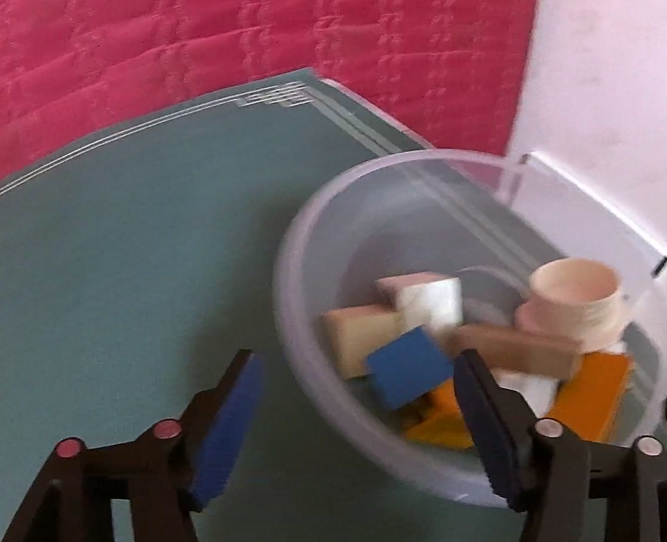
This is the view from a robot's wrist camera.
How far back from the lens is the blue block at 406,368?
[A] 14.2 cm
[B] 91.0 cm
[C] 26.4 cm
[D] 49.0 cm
A
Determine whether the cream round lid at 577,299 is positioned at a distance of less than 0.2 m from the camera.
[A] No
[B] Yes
B
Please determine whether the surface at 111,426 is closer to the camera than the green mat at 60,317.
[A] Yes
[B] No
A
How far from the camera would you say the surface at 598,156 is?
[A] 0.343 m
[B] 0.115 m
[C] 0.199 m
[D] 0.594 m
D
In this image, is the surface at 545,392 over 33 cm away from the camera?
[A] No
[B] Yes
A
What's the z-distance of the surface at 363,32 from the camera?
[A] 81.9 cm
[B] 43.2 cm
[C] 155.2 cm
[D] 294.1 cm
B
